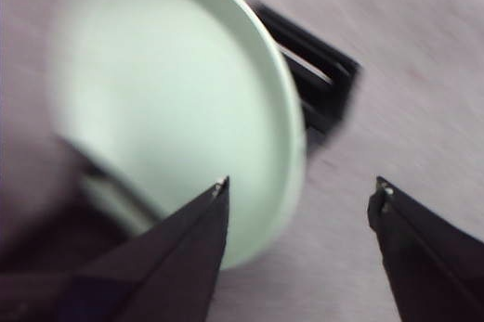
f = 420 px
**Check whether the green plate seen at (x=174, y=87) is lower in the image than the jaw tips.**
no

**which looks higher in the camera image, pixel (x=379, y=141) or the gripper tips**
pixel (x=379, y=141)

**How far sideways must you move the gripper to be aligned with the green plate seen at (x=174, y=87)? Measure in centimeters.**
9.0 centimeters to the left

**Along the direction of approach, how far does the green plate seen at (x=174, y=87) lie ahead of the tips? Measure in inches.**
6.6 inches

